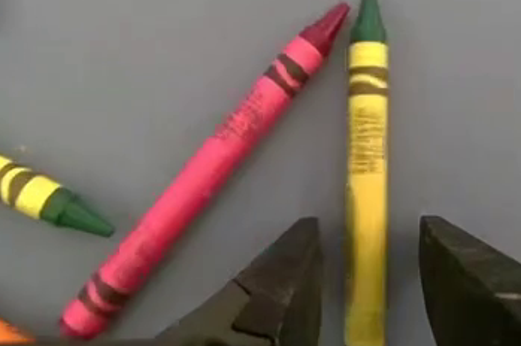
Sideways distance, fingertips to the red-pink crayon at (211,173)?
3.4cm to the left.
